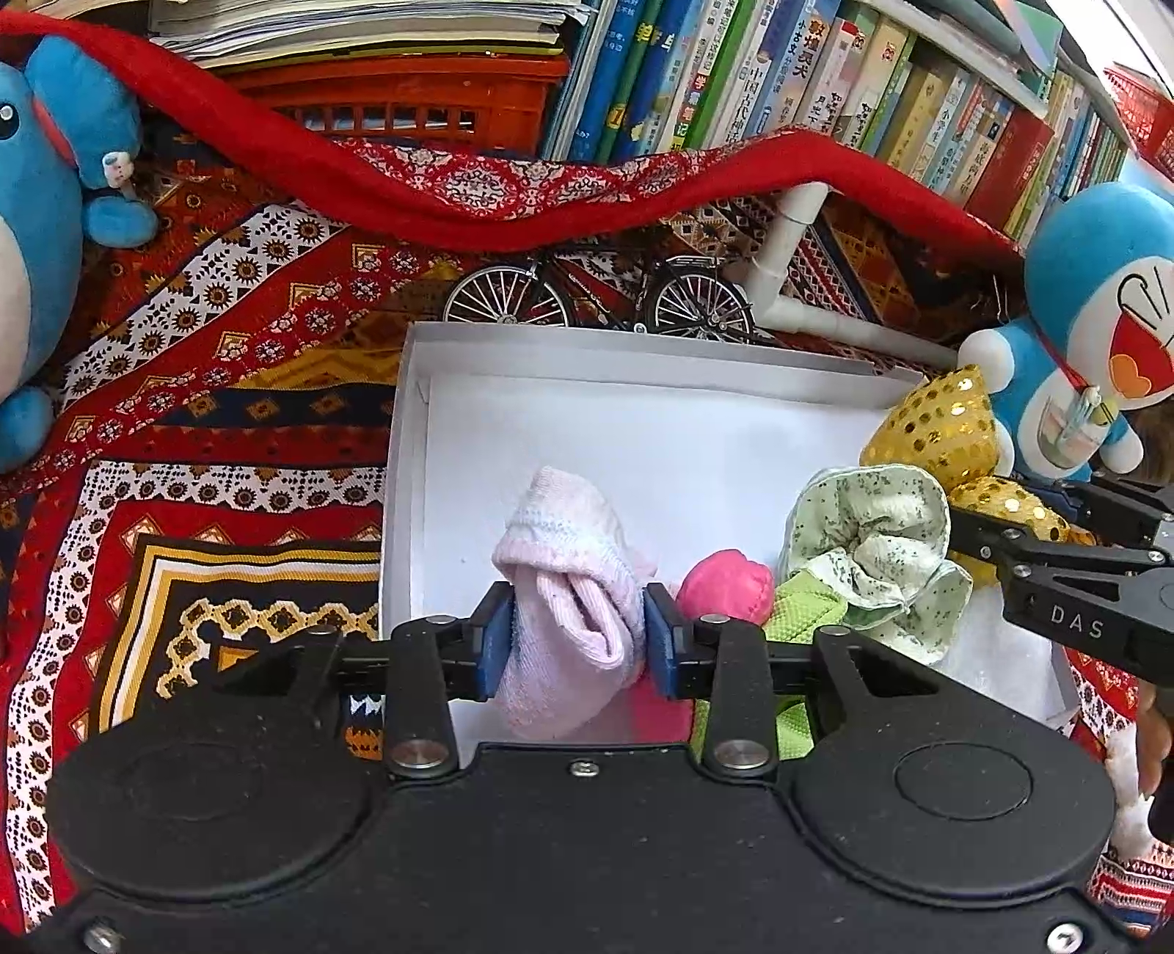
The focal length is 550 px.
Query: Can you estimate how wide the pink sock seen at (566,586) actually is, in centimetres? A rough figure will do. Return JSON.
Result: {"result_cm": 3}
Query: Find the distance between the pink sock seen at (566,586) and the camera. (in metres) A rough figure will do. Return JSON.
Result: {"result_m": 0.13}
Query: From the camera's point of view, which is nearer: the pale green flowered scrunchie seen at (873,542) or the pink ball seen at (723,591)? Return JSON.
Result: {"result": "pink ball"}
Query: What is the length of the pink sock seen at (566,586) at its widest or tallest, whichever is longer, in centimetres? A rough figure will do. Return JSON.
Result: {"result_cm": 7}
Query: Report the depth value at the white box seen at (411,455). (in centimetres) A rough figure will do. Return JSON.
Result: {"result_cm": 19}
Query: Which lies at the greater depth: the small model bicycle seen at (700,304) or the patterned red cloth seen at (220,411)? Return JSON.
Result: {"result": "small model bicycle"}
